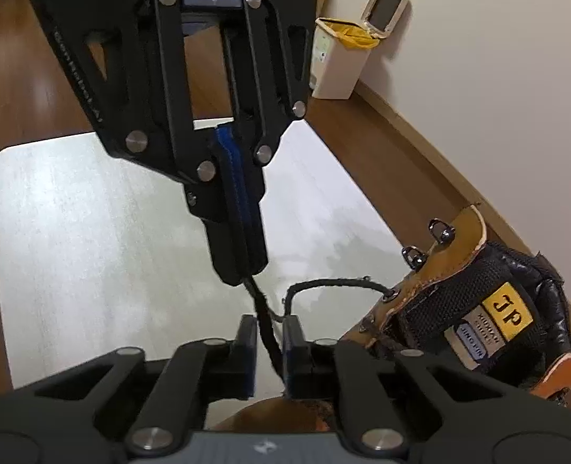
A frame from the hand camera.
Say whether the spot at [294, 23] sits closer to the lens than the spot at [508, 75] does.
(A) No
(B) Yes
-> B
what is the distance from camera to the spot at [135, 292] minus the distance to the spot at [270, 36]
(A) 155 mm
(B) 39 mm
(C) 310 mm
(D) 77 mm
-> A
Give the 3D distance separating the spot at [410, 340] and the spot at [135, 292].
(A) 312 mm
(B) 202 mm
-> B
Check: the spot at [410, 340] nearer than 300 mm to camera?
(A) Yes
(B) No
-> A
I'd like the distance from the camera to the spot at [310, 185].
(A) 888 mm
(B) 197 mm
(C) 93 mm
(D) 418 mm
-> D
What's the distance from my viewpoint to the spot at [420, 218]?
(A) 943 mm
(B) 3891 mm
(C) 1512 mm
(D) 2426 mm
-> C
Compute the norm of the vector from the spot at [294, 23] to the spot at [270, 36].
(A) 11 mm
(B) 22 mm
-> A
